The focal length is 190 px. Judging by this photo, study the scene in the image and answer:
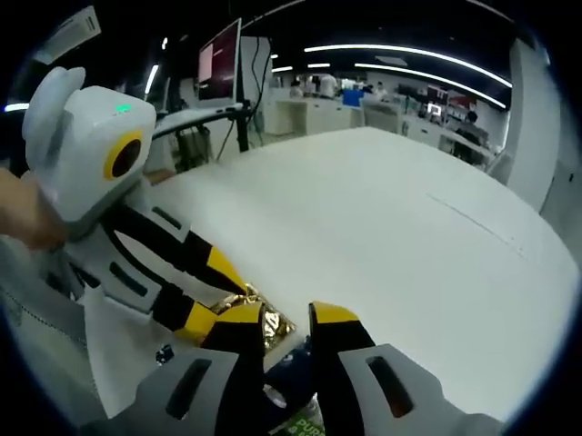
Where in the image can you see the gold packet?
[268,327]

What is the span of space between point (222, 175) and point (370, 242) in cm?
31.1

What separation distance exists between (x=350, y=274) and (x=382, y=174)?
28.4 cm

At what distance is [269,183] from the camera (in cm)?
34.0

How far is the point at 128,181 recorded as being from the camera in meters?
0.09

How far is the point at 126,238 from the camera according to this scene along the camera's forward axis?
22.6 centimetres

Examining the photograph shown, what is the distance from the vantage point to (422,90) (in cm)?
287.3

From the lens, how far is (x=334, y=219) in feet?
0.83

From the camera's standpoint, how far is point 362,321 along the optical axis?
14.0 cm

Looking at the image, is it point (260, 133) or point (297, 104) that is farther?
point (260, 133)

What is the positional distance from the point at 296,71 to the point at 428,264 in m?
5.53

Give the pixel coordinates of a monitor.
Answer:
[218,59]

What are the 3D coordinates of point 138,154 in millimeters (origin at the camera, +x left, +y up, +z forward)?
(79, 34, 75)

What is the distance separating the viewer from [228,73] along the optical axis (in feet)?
1.20

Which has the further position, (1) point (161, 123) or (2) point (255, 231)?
(1) point (161, 123)

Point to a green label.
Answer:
(300, 422)

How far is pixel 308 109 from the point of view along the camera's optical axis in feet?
8.07

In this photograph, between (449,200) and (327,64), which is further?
(327,64)

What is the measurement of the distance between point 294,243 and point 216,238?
0.10 metres

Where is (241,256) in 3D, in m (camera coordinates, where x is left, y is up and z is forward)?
(0.051, -0.041, 0.205)
